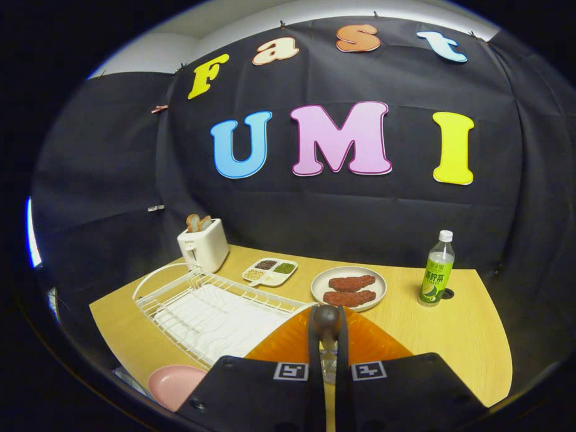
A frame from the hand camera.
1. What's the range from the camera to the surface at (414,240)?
About 60.2 centimeters from the camera.
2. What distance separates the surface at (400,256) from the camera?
Roughly 63.3 centimeters from the viewpoint.
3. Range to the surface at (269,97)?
70.2 centimeters, roughly.
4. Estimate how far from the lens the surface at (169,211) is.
I'd say 105.5 centimeters.
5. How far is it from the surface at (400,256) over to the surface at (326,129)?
Straight line: 57.6 centimeters.
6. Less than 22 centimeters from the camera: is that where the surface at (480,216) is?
no
